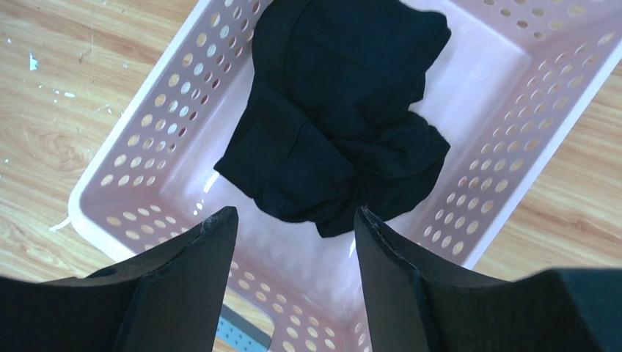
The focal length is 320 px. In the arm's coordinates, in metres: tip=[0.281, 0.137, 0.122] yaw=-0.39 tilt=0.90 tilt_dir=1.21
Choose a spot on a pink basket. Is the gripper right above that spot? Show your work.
Pink basket: pixel (527, 60)
Where the gripper would land: (301, 208)
Error right in the image ≈ 0.176 m
Error up in the image ≈ 0.114 m
Image right, in the arm's axes = (cos(yaw), sin(yaw)) = (cos(-0.39), sin(-0.39)) = (0.925, -0.380)
Image up, in the arm's axes = (-sin(yaw), cos(yaw)) = (0.380, 0.925)
Move = error right × image right + error up × image up = 0.176 × (0.925, -0.380) + 0.114 × (0.380, 0.925) = (0.206, 0.039) m
New position = tip + move = (0.281, 0.137) + (0.206, 0.039) = (0.487, 0.176) m
Length of the move = √(0.206² + 0.039²) = 0.210 m
Lined up (within 0.02 m)? 0.210 ≥ 0.02, so no
